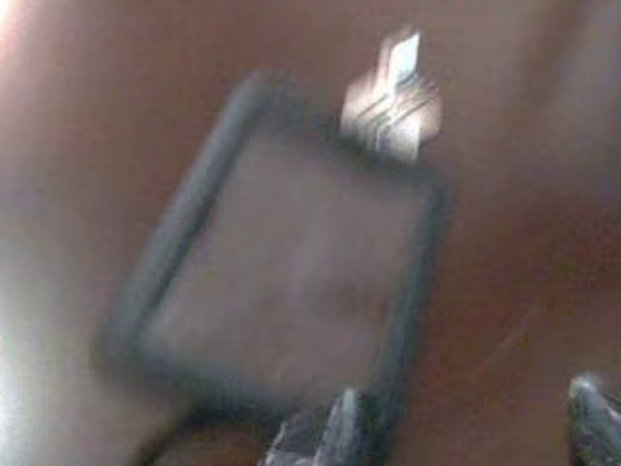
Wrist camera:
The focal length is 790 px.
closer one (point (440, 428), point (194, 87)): point (440, 428)
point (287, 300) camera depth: 0.168 m
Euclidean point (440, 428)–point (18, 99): 0.119 m
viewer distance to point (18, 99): 0.186 m
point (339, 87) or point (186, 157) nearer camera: point (186, 157)
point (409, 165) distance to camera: 0.214 m
